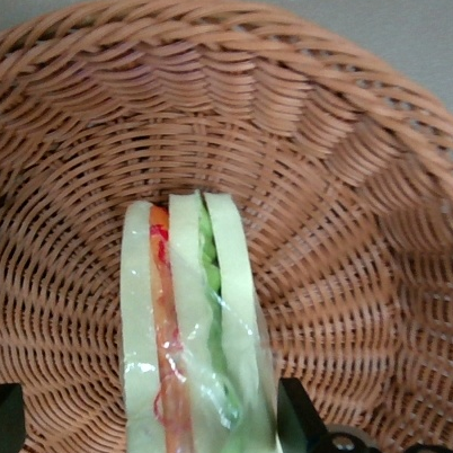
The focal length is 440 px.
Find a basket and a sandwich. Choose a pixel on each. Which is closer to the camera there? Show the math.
Basket: at (391, 245), depth: about 20.0 cm
Sandwich: at (191, 335), depth: about 15.2 cm
Comparison: 15.2 < 20.0
Closer: sandwich
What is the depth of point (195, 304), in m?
0.16
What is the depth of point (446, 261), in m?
0.17
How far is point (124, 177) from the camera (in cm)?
20.0
